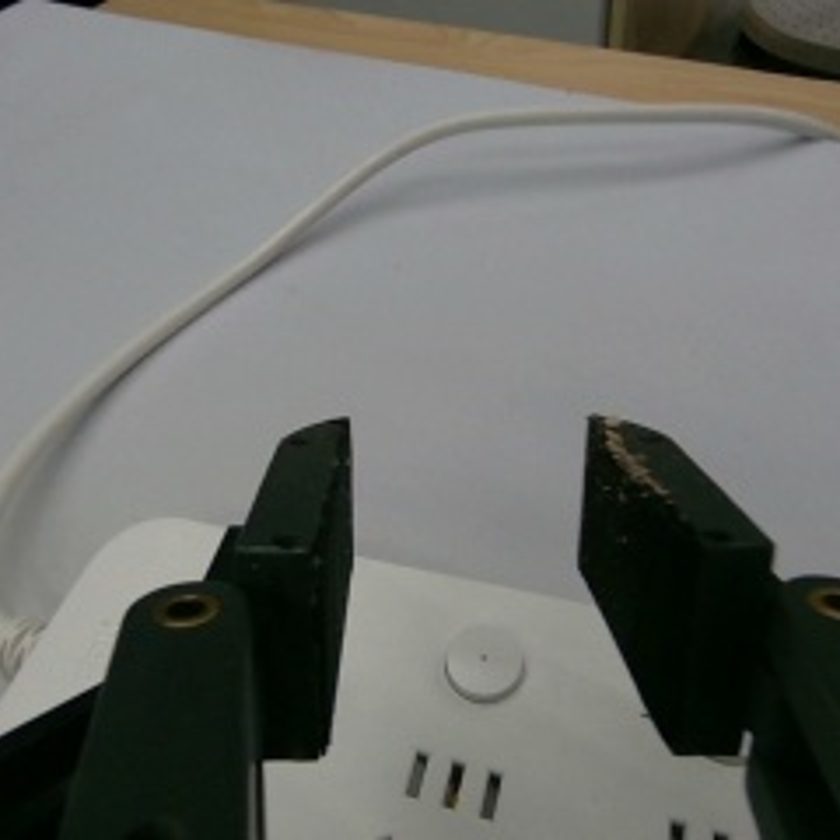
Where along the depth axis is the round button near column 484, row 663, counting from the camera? Approximately 5.6 inches.
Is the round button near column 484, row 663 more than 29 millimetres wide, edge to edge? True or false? False.
